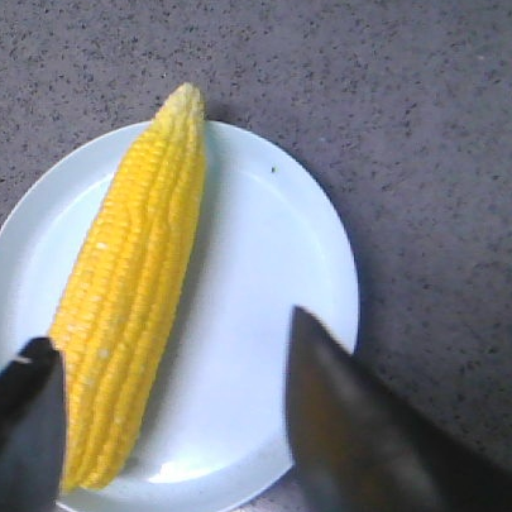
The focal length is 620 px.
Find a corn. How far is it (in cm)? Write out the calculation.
Location: (114, 317)
Edges: (72, 270), (176, 303)
Size in pixels = sqrt((176 - 72)^2 + (303 - 270)^2) = 109 px
Actual size ≈ 4.7 cm
Depth = focal length * actual size / size in pixels = 620 * 4.7 / 109 = 26.7 cm
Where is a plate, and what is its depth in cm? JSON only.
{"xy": [272, 253], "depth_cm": 28.6}
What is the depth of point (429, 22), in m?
0.31
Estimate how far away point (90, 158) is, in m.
0.33
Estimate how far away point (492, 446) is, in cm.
23.6
